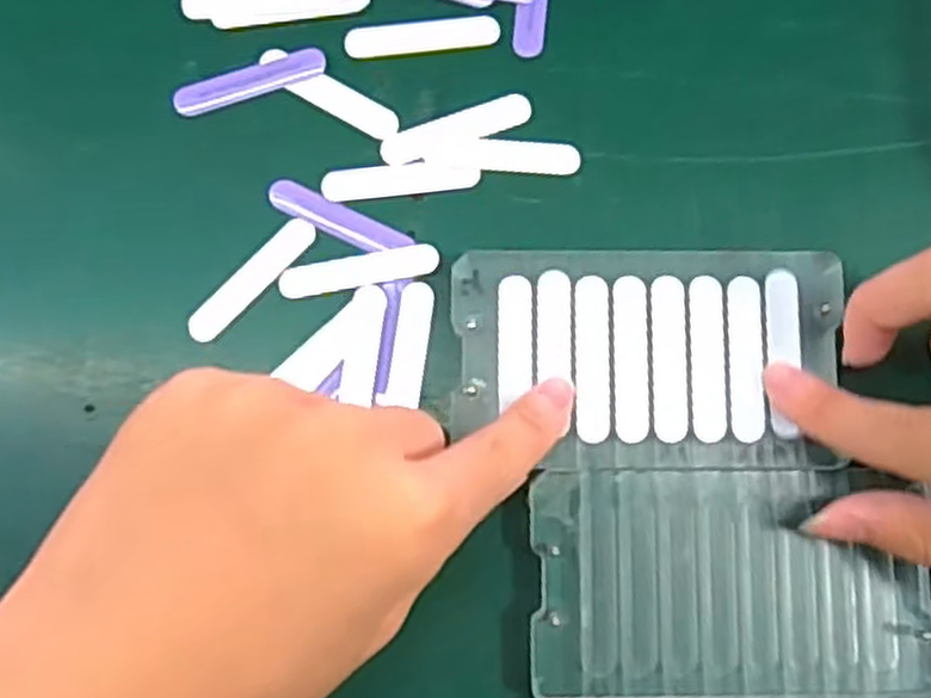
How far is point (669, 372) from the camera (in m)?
0.28
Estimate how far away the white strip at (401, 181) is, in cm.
29.5
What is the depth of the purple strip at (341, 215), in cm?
29.2
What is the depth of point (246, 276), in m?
0.29
